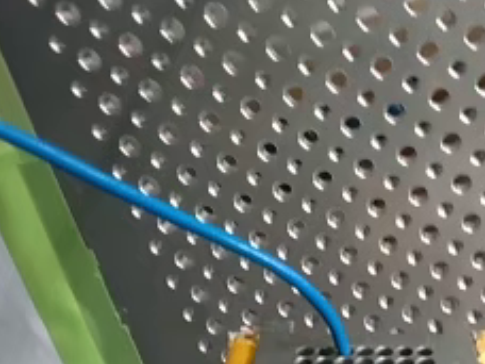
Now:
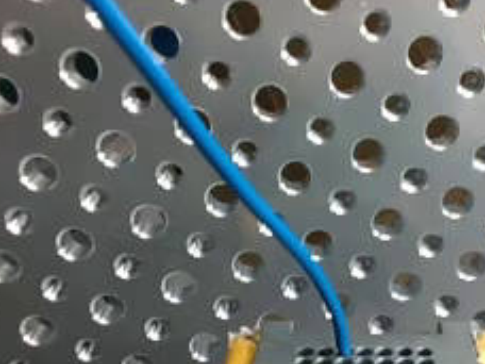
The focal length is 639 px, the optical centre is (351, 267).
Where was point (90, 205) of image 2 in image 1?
[371, 270]
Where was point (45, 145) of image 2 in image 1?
[354, 241]
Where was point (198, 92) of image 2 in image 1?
[433, 217]
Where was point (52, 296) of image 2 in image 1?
[346, 315]
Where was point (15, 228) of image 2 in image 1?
[333, 280]
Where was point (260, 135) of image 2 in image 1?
[463, 238]
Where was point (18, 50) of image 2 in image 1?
[347, 197]
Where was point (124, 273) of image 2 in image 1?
[383, 305]
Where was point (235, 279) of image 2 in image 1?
[442, 311]
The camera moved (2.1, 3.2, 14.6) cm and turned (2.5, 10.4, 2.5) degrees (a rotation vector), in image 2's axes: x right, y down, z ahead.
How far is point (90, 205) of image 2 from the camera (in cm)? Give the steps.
Same point in image 1: (371, 270)
Lens distortion: small
Corrected for the turn = (371, 270) rotated by (-2.5, -10.4, -2.5) degrees = (255, 300)
Parallax in x = 255 - 90 = 165 px
Pixels from centre = 255 - 351 = -96 px
Depth = (focal length * move right - pixels from centre * move ahead) / parallax = (639 * 2.1 - (-96) * 14.6) / 165 = (1341.9 - (-1401.6)) / 165 = 2743.5 / 165 = 16.6 cm
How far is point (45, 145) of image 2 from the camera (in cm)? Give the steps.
Same point in image 1: (354, 241)
Lens distortion: small
Corrected for the turn = (354, 241) rotated by (-2.5, -10.4, -2.5) degrees = (236, 271)
Parallax in x = 236 - 45 = 191 px
Pixels from centre = 236 - 351 = -115 px
Depth = (focal length * move right - pixels from centre * move ahead) / parallax = (639 * 2.1 - (-115) * 14.6) / 191 = (1341.9 - (-1679)) / 191 = 3020.9 / 191 = 15.8 cm
